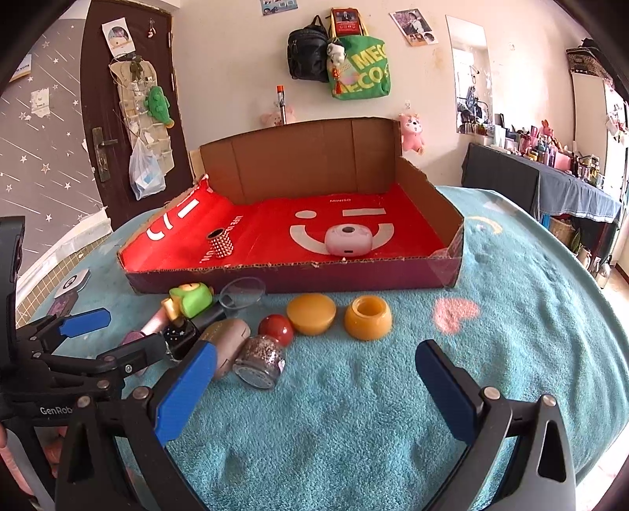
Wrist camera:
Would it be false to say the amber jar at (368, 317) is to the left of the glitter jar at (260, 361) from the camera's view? yes
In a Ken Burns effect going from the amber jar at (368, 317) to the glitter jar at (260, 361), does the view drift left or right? left
